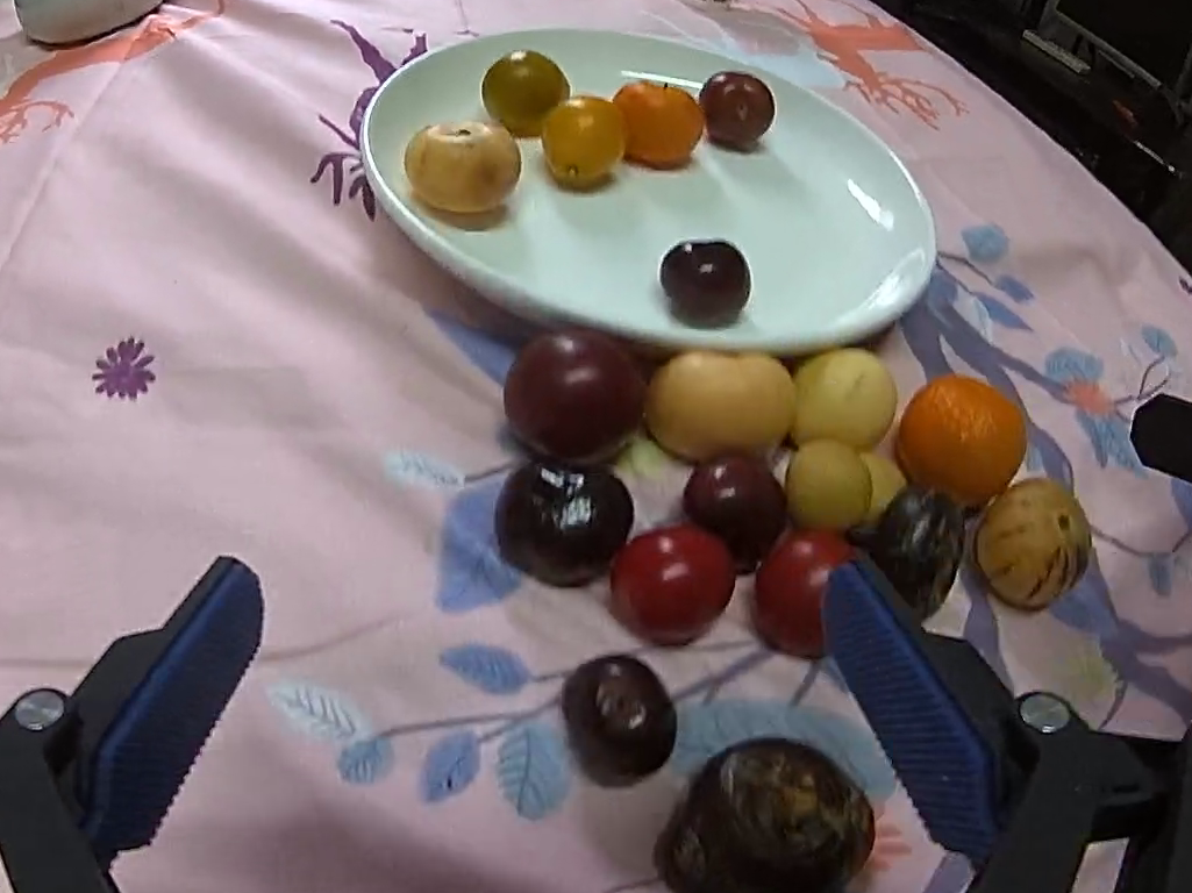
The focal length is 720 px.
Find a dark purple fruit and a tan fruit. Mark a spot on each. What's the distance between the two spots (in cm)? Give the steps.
Dark purple fruit: pixel (562, 522), depth ≈ 17.8 cm
Tan fruit: pixel (711, 406), depth ≈ 20.0 cm
Gap in the image plane ≈ 5.1 cm
Depth gap = 20.0 - 17.8 = 2.2 cm
Straight-line distance = √(gap in the image plane² + depth gap²) = √(5.1² + 2.2²) = 5.6 cm
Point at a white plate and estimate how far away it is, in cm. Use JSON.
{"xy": [827, 218], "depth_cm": 32.3}
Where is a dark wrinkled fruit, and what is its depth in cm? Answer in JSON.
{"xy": [769, 836], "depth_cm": 12.3}
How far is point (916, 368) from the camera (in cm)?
26.4
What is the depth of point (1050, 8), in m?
1.18
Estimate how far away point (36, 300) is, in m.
0.24
